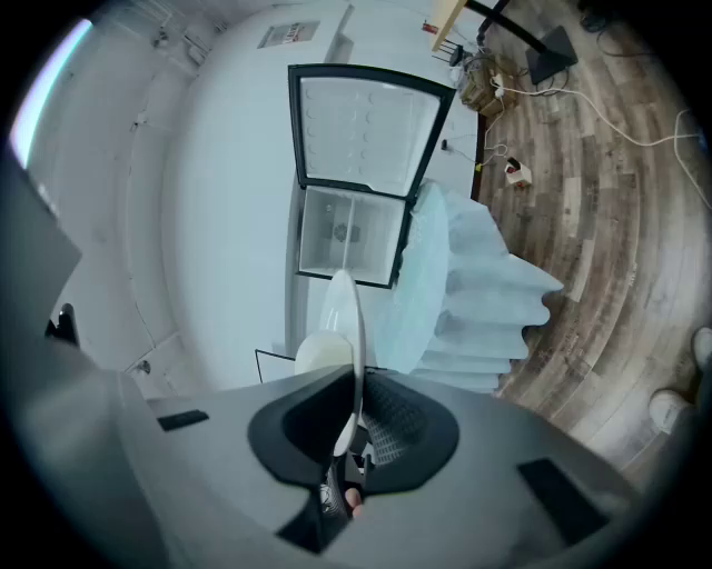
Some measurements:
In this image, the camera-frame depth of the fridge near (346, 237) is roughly 87.3 cm.
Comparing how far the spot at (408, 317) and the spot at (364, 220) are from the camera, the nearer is the spot at (408, 317).
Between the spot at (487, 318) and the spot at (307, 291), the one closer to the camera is the spot at (487, 318).
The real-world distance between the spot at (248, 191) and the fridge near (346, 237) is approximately 88.0 cm.
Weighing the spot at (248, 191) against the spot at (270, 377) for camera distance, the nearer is the spot at (248, 191).
